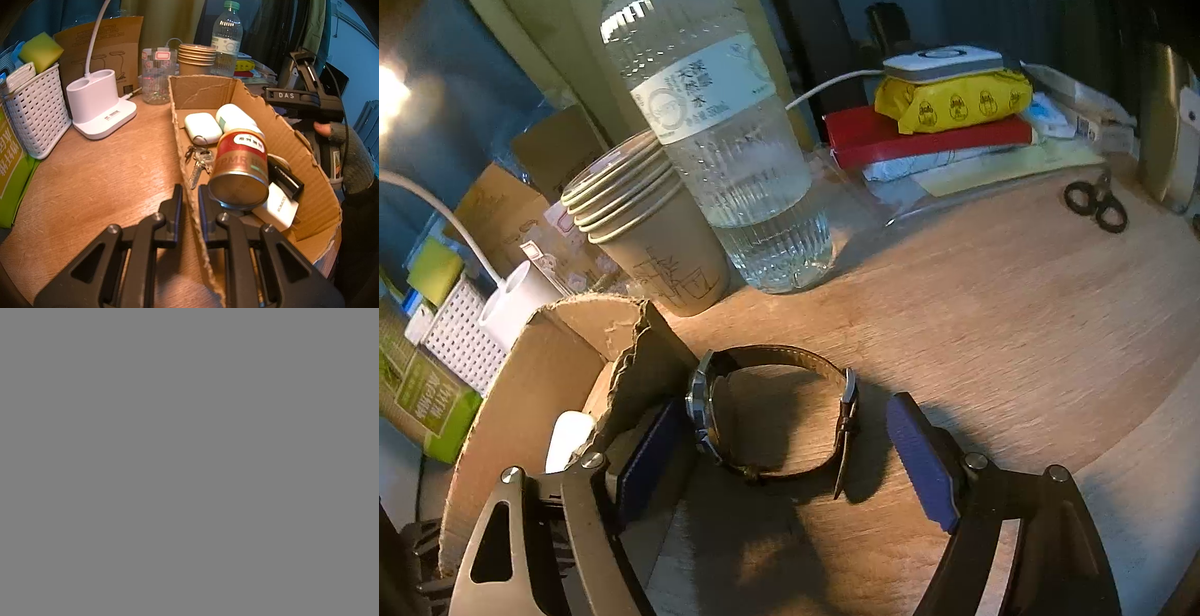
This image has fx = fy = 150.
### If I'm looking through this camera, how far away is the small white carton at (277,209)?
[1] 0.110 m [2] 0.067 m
1

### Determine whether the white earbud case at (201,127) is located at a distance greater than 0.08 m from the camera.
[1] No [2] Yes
2

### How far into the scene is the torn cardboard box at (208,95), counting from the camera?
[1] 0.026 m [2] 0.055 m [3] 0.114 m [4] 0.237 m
4

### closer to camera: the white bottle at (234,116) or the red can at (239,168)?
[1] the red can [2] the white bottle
1

